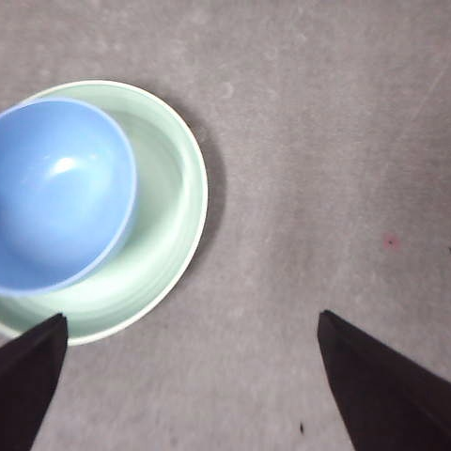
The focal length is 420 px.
How far does the arm still need to advance before the fingertips are even with the green plate at column 115, row 296 in inches? Answer: 6.3
What left-right shift would put the TCP in line with the blue bowl at column 38, row 199 in inches? Use signs: + is right. Answer: -4.9
gripper to the green plate at column 115, row 296: go left or go right? Answer: left
I'd like the distance from the camera to the blue bowl at column 38, row 199. Report lengths in inches. Answer: 13.4
